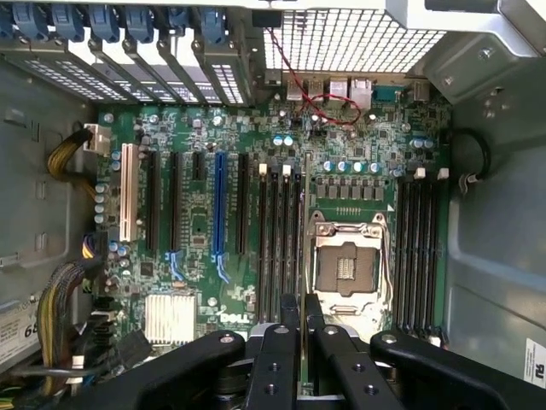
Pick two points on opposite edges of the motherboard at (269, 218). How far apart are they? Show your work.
Physical size ≈ 27.9 cm
Edge pixels: (97, 229), (402, 211)
Size in the image = √((402 - 97)² + (229 - 211)²) = 306 px
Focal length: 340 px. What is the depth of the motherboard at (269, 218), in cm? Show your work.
Depth = focal length × physical size / size in the image = 340 × 27.9 / 306 = 31.0 cm
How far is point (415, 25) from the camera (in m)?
0.167
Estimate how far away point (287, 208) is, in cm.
30.1
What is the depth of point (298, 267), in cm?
30.3
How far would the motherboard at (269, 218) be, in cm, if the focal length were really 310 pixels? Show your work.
Depth = focal length × physical size / size in the image = 310 × 27.9 / 306 = 28.3 cm
